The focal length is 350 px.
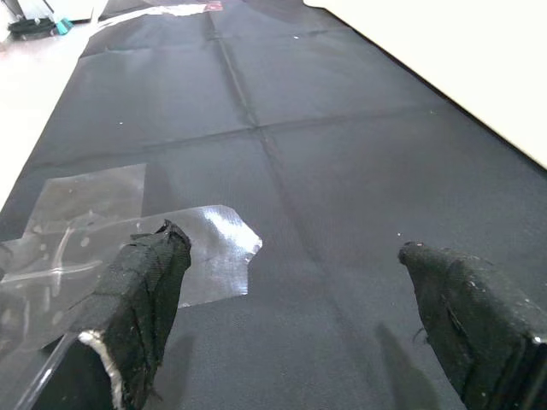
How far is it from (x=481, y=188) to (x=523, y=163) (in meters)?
0.04

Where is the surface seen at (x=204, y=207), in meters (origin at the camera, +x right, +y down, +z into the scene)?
(-0.044, 0.001, 0.216)

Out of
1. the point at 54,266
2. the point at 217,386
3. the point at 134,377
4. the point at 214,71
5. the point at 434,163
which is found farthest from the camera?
the point at 214,71

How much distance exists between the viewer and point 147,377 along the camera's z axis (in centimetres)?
7.3

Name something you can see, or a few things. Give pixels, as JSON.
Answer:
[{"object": "clear plastic scrap", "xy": [200, 254]}]

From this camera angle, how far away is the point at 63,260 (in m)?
0.19

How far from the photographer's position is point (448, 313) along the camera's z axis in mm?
79

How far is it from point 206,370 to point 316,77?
283 millimetres

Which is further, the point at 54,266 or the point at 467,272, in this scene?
the point at 54,266

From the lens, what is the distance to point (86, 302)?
0.06 metres

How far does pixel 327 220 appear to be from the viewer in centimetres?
20.6

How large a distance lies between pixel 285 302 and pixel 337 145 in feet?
0.44

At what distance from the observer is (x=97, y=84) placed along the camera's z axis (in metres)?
0.34

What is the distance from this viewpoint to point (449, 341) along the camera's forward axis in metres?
0.08

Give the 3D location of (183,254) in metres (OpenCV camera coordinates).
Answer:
(-0.026, 0.013, 0.096)

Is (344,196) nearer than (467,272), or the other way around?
(467,272)

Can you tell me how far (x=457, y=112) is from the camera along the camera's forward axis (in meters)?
0.28

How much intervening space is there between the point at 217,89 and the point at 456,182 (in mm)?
222
